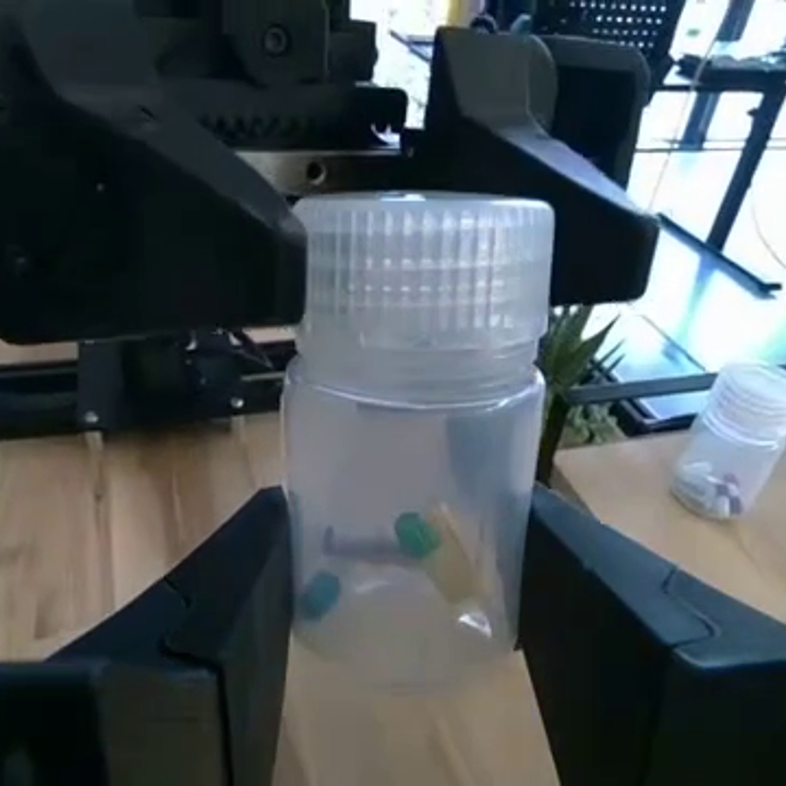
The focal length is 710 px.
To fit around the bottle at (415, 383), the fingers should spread 3.2 centimetres.
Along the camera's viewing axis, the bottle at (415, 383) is 8.4 centimetres out.
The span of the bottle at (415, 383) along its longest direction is 6.2 centimetres.
